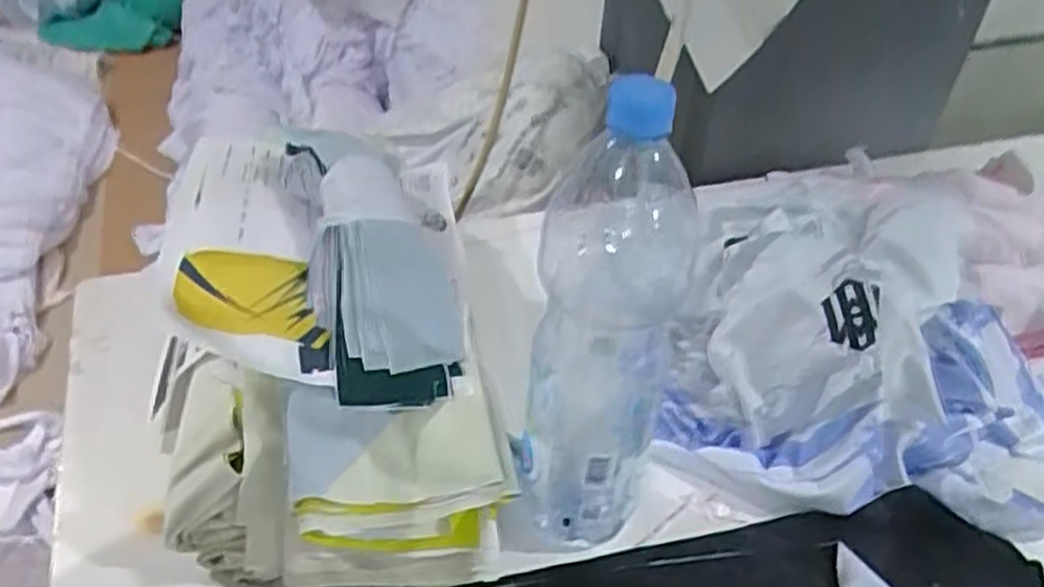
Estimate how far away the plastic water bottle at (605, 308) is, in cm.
50.3
